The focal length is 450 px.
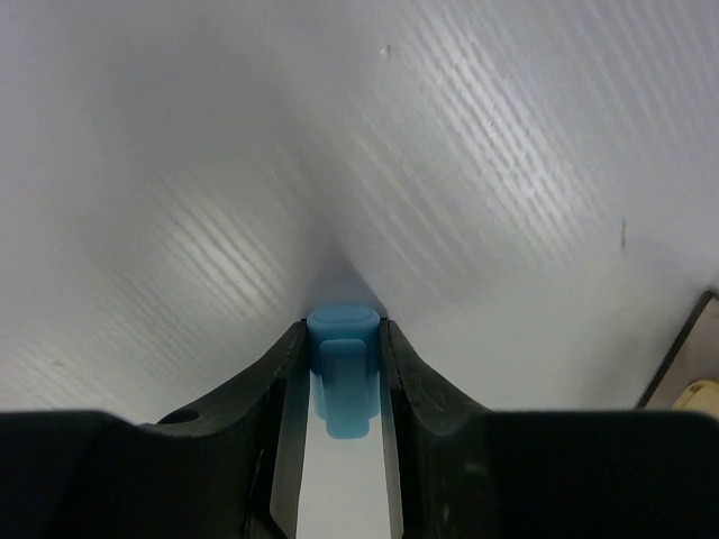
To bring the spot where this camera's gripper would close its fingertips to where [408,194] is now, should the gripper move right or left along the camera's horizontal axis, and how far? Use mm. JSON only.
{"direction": "right", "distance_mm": 19}

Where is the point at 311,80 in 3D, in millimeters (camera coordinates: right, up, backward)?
(-13, 52, -119)

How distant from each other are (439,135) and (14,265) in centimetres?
13.8

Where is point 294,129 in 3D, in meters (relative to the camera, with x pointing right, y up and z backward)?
(-0.019, 0.040, -0.124)

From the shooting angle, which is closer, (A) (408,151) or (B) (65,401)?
(A) (408,151)

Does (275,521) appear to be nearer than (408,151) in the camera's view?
Yes

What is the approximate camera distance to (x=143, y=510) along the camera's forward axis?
0.040 m

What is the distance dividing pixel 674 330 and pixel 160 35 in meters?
0.186

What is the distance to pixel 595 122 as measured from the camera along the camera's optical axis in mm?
125

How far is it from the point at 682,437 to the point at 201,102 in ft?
0.411

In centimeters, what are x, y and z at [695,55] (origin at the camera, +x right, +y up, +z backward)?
(9.0, 5.8, -11.8)

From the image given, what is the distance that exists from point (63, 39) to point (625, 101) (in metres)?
0.151

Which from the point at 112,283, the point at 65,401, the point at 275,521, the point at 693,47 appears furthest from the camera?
the point at 65,401

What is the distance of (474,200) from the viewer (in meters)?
0.134

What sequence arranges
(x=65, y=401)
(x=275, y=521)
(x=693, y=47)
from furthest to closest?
1. (x=65, y=401)
2. (x=693, y=47)
3. (x=275, y=521)

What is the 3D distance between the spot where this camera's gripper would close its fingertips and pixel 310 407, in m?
0.038

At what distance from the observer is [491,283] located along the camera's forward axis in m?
0.146

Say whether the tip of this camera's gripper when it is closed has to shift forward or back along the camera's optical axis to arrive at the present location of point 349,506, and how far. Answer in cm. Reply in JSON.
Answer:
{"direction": "forward", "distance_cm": 4.1}

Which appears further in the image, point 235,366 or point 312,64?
point 235,366

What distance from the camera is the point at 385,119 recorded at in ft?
0.404

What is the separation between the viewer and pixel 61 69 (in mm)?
116

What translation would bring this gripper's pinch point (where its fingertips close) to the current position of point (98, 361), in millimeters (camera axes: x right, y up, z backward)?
(-88, -12, -7)

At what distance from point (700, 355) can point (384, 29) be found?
0.144m

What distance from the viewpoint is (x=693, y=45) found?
0.382ft

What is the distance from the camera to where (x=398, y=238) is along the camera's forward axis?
0.138 meters

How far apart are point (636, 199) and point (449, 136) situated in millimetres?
62

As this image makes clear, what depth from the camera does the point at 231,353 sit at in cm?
15.5
